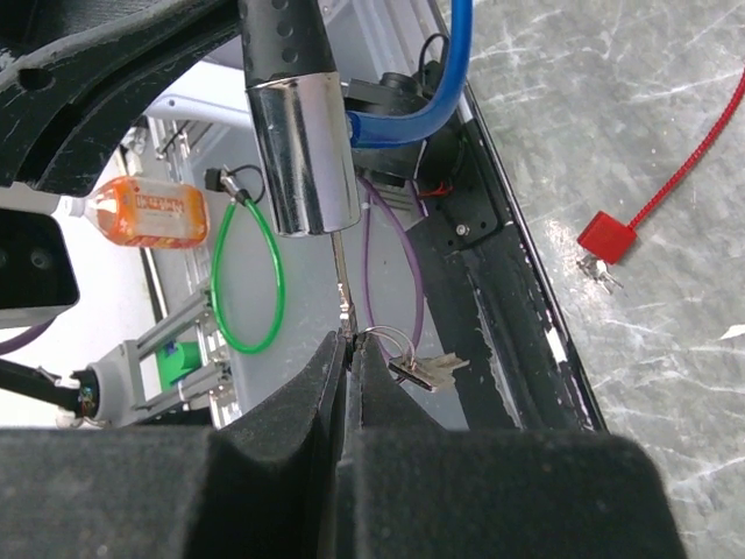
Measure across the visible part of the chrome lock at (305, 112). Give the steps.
True span ≈ 2.4 cm
Edge pixels: (254, 122), (344, 105)
Apparent span = √((344 - 254)² + (122 - 105)²) = 92 px
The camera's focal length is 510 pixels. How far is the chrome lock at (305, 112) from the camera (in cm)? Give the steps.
Distance = focal length · true span / apparent span = 510 · 2.4 / 92 = 13.3 cm
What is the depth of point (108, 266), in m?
2.52
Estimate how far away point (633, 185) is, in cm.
40.5
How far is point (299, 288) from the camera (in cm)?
67.0
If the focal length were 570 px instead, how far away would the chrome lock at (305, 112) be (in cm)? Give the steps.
Distance = focal length · true span / apparent span = 570 · 2.4 / 92 = 14.9 cm
